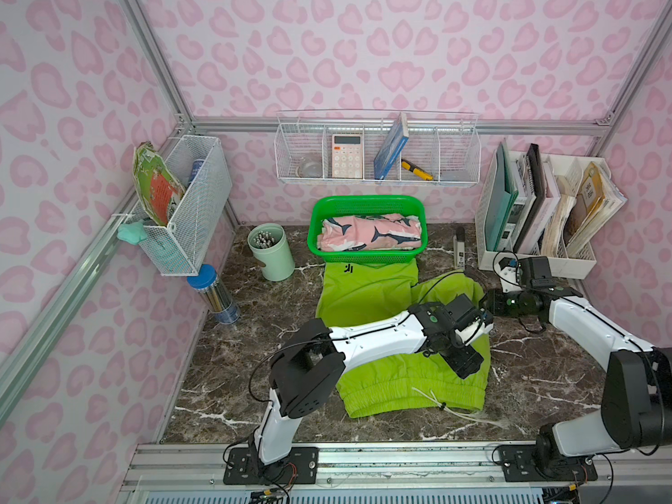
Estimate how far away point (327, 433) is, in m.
0.80
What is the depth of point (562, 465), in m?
0.68
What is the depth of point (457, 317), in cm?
66.2
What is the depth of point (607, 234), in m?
1.03
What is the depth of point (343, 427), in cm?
80.6
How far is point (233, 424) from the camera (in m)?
0.81
